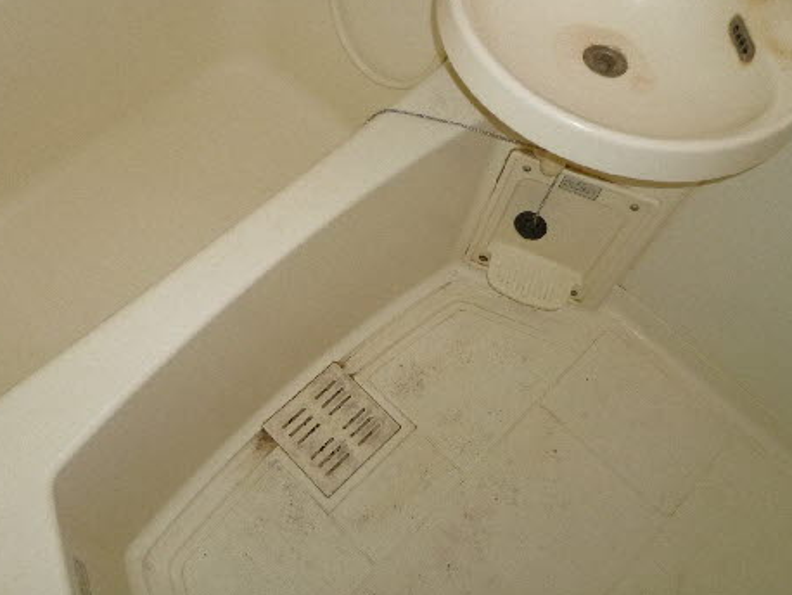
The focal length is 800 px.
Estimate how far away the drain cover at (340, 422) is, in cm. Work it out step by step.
Opposite edges: (293, 463), (367, 392)
True size ≈ 16.7 cm
Size in pixels = sqrt((367 - 293)^2 + (463 - 392)^2) = 103 px
Depth = focal length * true size / size in pixels = 800 * 16.7 / 103 = 129.7 cm
